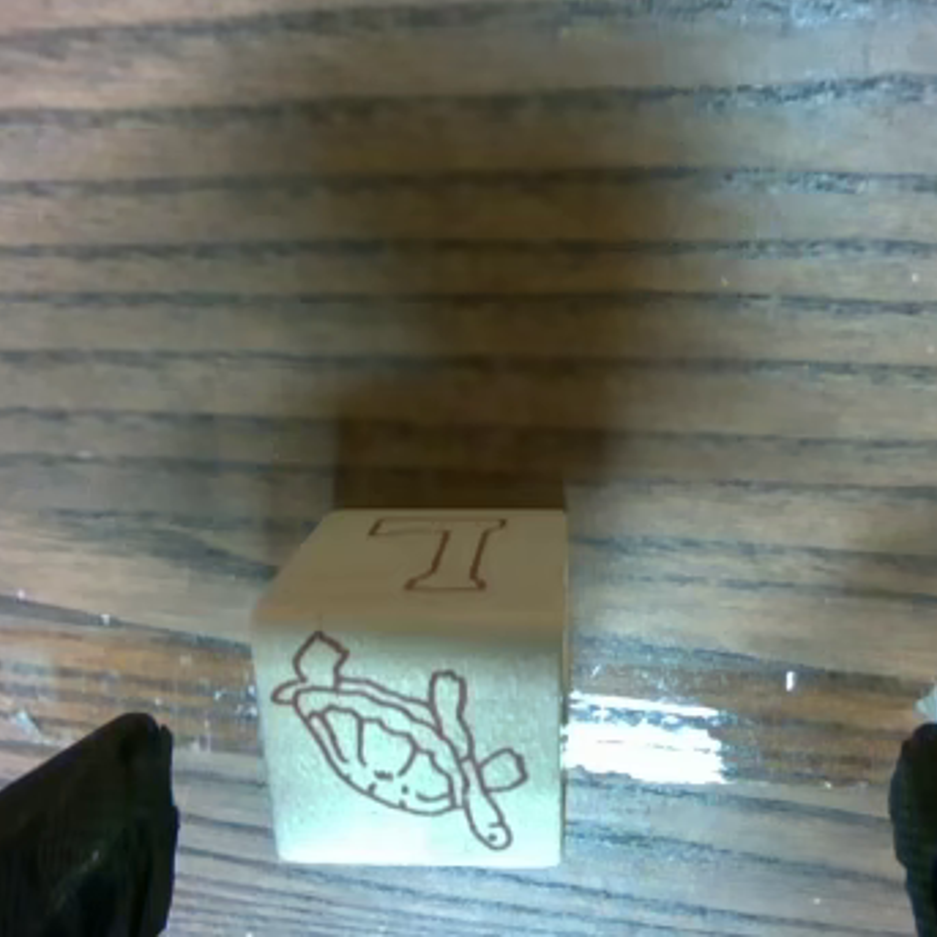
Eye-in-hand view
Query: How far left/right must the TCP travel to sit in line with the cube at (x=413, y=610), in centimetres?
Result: It's 1.2 cm left.
